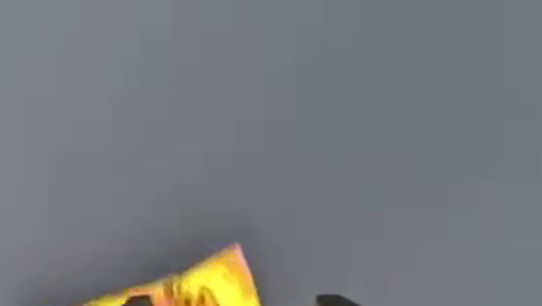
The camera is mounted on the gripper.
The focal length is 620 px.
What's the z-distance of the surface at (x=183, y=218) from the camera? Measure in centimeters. 15.0 cm
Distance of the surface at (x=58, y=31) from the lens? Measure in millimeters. 141 mm
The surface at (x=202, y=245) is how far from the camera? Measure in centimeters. 15.2 cm
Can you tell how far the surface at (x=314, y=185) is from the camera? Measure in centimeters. 15.0 cm
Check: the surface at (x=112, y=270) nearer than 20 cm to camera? Yes
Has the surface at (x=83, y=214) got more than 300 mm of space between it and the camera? No
